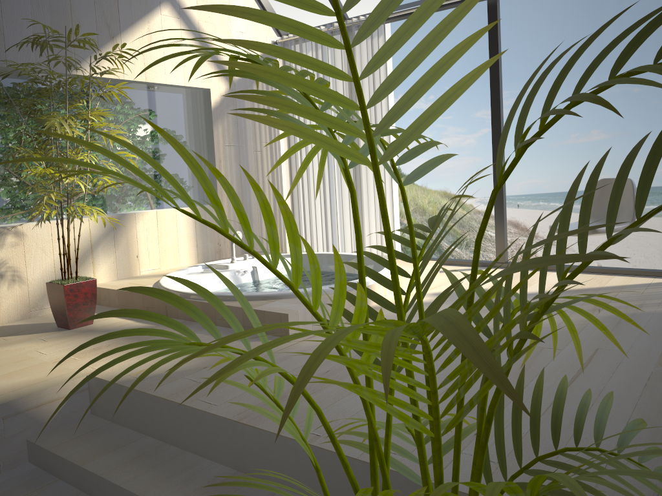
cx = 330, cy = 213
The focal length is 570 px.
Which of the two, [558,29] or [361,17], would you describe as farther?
[558,29]

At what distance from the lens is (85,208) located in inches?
126

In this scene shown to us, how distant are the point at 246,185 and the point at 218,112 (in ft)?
2.26

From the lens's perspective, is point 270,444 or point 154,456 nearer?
point 270,444

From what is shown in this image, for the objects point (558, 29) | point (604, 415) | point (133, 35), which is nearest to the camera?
point (604, 415)

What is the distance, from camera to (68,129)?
3.05 m

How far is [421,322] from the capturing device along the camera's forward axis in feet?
1.01

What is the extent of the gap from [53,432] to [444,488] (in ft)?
7.68

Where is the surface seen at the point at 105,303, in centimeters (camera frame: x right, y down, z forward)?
(-150, 60, 381)

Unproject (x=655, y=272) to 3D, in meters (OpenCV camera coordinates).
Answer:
(2.14, 0.39, 3.77)

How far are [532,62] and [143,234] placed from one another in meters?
11.8

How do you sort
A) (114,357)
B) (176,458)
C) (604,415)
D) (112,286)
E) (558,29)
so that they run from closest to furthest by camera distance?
1. (604,415)
2. (176,458)
3. (114,357)
4. (112,286)
5. (558,29)

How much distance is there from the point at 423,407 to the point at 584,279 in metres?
2.33

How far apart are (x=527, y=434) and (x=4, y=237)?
3.17 m

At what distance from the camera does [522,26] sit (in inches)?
536

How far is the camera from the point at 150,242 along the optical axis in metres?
4.32

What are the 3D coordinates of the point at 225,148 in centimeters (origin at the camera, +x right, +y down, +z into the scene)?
(-91, -56, 491)

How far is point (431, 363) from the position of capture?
1.44ft

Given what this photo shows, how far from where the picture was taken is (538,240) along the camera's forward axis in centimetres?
1395

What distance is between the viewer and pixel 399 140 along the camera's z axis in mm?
553

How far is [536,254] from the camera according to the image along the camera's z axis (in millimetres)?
13991

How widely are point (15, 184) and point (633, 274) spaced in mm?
4057
